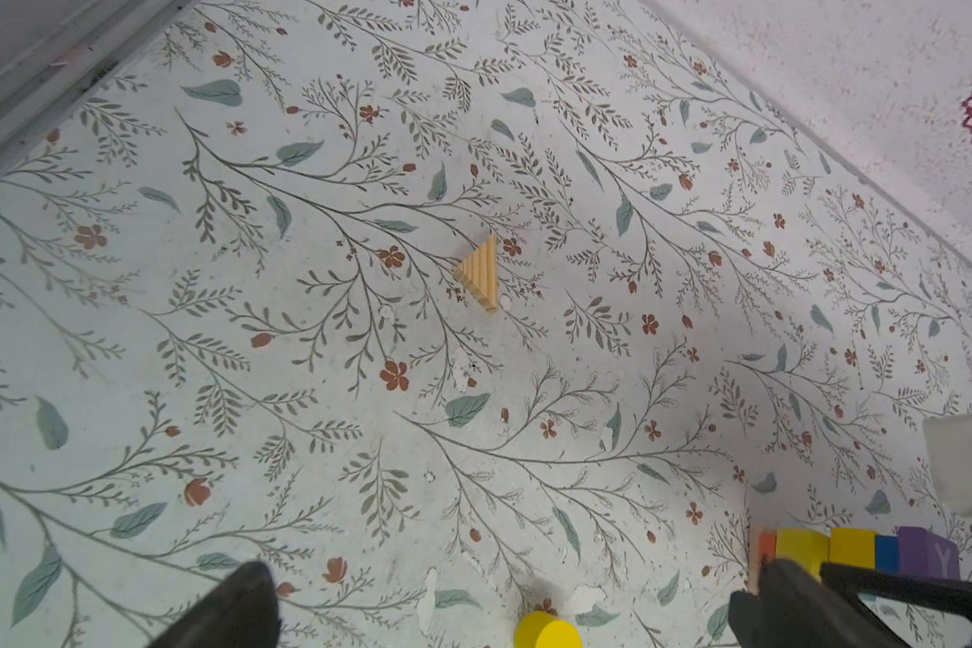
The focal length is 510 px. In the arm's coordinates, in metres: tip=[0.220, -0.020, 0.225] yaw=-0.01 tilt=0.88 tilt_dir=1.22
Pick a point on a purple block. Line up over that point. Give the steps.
Purple block: pixel (926, 554)
Going straight down, the gripper lands at: (369, 532)
Error right in the picture ≈ 0.290 m
Error up in the picture ≈ -0.014 m
Picture right, in the arm's axes = (cos(yaw), sin(yaw)) = (cos(-0.01), sin(-0.01)) = (1.000, -0.010)
Picture up, in the arm's axes = (-sin(yaw), cos(yaw)) = (0.010, 1.000)
Move = error right · picture right + error up · picture up = 0.290 · (1.000, -0.010) + (-0.014) · (0.010, 1.000) = (0.290, -0.017) m
Goal = tip + move = (0.220, -0.020) + (0.290, -0.017) = (0.510, -0.037) m
Distance to move = √(0.290² + (-0.017)²) = 0.290 m
Already lined up (within 0.02 m)? 0.290 ≥ 0.02, so no
